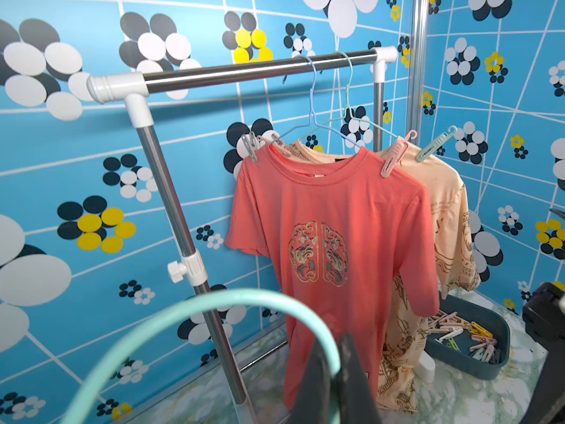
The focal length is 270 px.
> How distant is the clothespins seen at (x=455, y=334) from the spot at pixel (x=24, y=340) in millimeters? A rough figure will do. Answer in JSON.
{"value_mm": 923}
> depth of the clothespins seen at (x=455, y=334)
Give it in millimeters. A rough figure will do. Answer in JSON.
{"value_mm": 680}
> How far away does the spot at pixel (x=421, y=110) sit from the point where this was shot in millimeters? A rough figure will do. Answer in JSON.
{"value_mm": 835}
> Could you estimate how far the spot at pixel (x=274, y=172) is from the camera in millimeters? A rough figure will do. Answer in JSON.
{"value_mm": 546}
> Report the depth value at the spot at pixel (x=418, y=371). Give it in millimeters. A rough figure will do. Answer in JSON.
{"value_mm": 620}
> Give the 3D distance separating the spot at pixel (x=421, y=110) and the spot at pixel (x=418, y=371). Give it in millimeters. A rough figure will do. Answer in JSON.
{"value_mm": 719}
